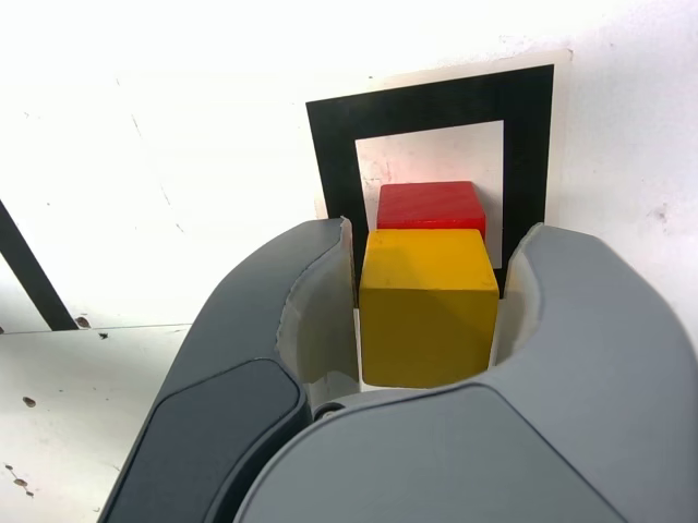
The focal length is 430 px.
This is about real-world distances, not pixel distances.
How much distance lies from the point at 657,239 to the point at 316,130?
0.159 metres

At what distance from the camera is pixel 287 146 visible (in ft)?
0.617

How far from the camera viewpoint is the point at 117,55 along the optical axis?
0.581 ft

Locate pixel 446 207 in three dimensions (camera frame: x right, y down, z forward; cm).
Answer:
(3.9, -2.1, 16.4)

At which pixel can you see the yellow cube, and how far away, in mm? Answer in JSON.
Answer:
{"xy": [426, 305], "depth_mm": 123}

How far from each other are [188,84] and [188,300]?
0.116 metres

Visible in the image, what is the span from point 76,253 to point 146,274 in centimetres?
4.0

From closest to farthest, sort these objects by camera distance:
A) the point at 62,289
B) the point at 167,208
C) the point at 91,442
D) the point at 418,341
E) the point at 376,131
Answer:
1. the point at 418,341
2. the point at 376,131
3. the point at 167,208
4. the point at 62,289
5. the point at 91,442

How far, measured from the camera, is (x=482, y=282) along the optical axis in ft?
0.398

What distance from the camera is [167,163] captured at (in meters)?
0.199

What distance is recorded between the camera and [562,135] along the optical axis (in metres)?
0.172

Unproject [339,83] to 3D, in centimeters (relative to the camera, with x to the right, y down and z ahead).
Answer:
(-0.2, -7.3, 17.3)

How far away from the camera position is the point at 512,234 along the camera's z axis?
19.6cm

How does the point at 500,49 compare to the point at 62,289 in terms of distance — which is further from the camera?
the point at 62,289

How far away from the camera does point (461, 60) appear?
0.163 metres

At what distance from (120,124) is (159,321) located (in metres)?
0.114

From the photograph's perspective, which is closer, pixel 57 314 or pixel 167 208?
pixel 167 208

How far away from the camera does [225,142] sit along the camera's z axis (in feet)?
0.625
